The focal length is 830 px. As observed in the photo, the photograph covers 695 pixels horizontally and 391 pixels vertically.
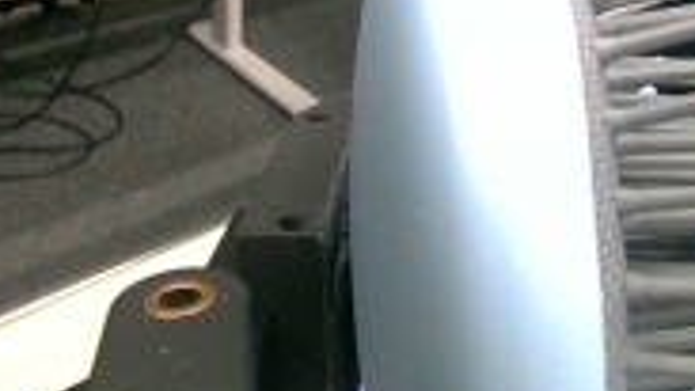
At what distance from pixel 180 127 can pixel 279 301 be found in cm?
164.7

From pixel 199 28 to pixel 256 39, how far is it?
0.430 ft

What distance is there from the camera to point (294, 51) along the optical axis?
192.8 centimetres

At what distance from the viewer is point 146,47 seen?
1905mm

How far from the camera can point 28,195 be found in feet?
4.936

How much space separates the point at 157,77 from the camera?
1.818 m

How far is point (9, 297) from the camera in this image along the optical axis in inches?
52.20

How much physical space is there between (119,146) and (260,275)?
1.604 meters

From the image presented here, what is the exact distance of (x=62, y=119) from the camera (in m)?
1.678

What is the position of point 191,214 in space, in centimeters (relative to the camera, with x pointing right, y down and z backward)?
(-26.3, 2.9, -148.8)

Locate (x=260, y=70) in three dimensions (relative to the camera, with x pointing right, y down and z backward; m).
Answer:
(-0.184, -0.273, -1.808)

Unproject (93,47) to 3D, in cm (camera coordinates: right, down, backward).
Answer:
(-55.5, -33.2, -188.8)

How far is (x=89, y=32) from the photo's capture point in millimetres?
1945

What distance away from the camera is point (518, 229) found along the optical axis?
61 millimetres

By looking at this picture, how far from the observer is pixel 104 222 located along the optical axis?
1465 millimetres
